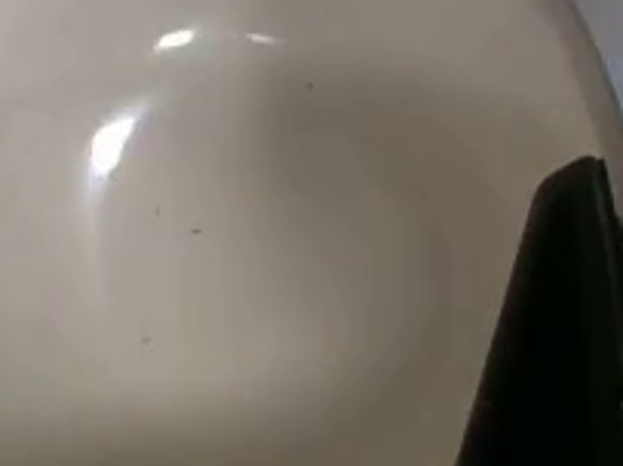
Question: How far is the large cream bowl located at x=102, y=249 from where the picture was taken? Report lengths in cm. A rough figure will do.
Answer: It's 21 cm away.

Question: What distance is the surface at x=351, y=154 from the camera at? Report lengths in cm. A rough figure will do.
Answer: I'd say 19 cm.

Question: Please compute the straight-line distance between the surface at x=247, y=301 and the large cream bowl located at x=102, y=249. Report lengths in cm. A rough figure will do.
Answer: Best guess: 3 cm.

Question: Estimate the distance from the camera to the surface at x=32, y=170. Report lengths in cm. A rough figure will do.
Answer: The camera is 21 cm from the surface at x=32, y=170.

